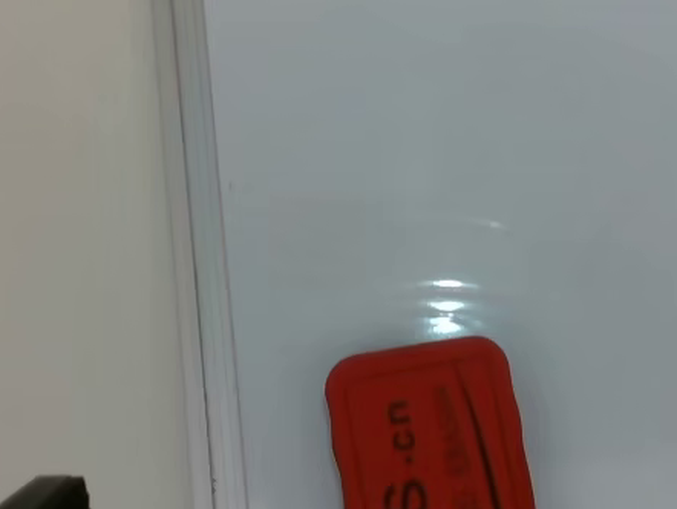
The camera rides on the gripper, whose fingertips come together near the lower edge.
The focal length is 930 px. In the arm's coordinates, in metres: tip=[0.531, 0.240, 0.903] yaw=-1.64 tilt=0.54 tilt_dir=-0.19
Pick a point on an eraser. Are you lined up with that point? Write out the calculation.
Eraser: at (443, 494)
Going straight down, the gripper lands at: (350, 443)
Error right in the picture ≈ 0.026 m
Error up in the picture ≈ -0.015 m
Picture right, in the arm's axes = (cos(yaw), sin(yaw)) = (cos(-1.64), sin(-1.64)) = (-0.069, -0.998)
Picture up, in the arm's axes = (-sin(yaw), cos(yaw)) = (0.998, -0.069)
Move = error right × picture right + error up × picture up = 0.026 × (-0.069, -0.998) + (-0.015) × (0.998, -0.069) = (-0.017, -0.025) m
New position = tip + move = (0.531, 0.240) + (-0.017, -0.025) = (0.514, 0.215) m
Length of the move = √((-0.017)² + (-0.025)²) = 0.030 m
Lined up (within 0.02 m)? 0.030 ≥ 0.02, so no
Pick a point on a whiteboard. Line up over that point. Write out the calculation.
Whiteboard: at (518, 126)
Going straight down, the gripper lands at: (350, 443)
Error right in the picture ≈ 0.057 m
Error up in the picture ≈ 0.100 m
Picture right, in the arm's axes = (cos(yaw), sin(yaw)) = (cos(-1.64), sin(-1.64)) = (-0.069, -0.998)
Picture up, in the arm's axes = (-sin(yaw), cos(yaw)) = (0.998, -0.069)
Move = error right × picture right + error up × picture up = 0.057 × (-0.069, -0.998) + 0.100 × (0.998, -0.069) = (0.096, -0.064) m
New position = tip + move = (0.531, 0.240) + (0.096, -0.064) = (0.627, 0.176) m
Length of the move = √(0.096² + (-0.064)²) = 0.115 m
Lined up before the move (within 0.02 m)? 0.115 ≥ 0.02, so no
